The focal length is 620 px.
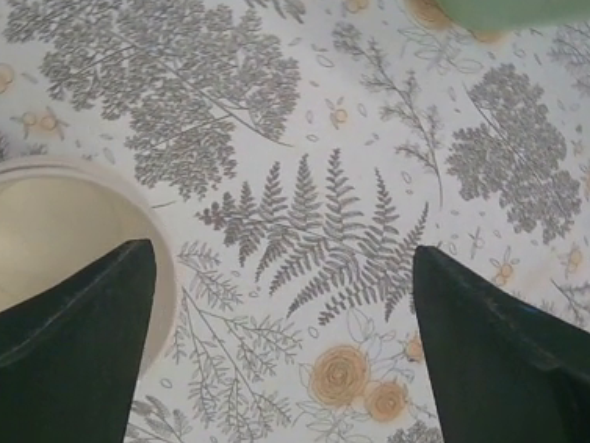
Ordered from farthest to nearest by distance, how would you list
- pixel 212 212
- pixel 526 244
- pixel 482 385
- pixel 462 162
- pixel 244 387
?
1. pixel 526 244
2. pixel 462 162
3. pixel 244 387
4. pixel 212 212
5. pixel 482 385

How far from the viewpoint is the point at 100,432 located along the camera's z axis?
0.112 meters

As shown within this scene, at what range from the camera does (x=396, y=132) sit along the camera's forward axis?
1.205 ft

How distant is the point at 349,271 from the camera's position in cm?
37.4

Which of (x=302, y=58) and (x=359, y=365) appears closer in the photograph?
(x=302, y=58)

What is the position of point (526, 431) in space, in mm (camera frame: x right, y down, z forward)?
(30, 27, 82)

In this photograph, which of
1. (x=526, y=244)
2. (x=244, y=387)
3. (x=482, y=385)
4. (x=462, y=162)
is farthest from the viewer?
(x=526, y=244)

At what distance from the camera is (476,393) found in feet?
0.336

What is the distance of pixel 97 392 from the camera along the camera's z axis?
0.359ft

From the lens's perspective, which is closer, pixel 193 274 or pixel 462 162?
pixel 193 274

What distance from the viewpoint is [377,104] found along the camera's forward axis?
359 millimetres

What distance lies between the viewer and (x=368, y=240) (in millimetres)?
374

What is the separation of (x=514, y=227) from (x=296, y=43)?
19.4 centimetres

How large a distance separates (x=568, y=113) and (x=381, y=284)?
0.175 meters

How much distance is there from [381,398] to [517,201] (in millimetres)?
157

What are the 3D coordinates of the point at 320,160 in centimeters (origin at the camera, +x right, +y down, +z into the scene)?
(1.4, -3.5, 35.2)

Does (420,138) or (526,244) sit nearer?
(420,138)

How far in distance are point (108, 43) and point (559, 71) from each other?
287mm

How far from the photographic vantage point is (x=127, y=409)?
0.430 feet

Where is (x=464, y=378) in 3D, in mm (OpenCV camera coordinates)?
(30, 27, 109)

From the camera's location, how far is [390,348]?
39.5cm

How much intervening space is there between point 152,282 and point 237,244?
18.9 centimetres

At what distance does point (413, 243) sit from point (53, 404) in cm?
31.7
